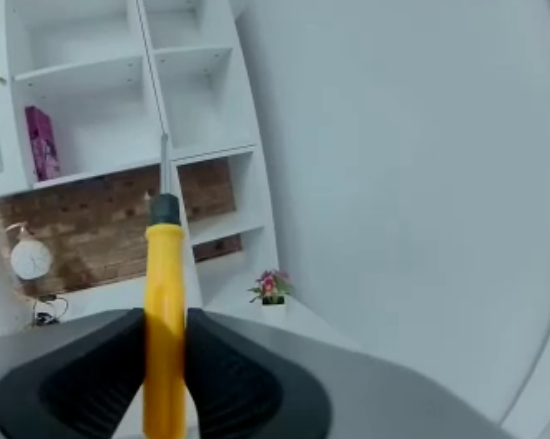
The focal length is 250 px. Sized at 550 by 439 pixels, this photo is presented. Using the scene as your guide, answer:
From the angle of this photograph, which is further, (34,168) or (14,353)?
(34,168)

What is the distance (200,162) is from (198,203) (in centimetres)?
18.0

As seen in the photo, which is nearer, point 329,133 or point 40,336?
point 40,336

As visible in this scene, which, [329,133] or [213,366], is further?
[329,133]

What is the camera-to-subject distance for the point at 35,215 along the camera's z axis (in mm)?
666

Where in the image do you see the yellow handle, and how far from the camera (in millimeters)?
(165,331), 100 millimeters

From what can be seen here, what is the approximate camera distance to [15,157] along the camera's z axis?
0.39m

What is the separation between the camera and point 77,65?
1.485 feet

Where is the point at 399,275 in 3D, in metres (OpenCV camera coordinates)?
(0.327, 0.143, 0.678)

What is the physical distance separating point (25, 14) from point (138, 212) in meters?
0.89

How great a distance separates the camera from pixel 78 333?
0.227 ft

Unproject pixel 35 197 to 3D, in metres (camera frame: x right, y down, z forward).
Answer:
(-0.890, -0.067, 0.654)

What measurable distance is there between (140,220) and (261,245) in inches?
19.49

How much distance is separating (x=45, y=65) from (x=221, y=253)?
1074 mm

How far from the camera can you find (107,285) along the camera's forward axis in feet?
2.69

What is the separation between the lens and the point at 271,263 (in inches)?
35.45

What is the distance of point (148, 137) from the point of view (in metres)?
0.80

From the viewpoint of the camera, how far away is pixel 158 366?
0.10 meters
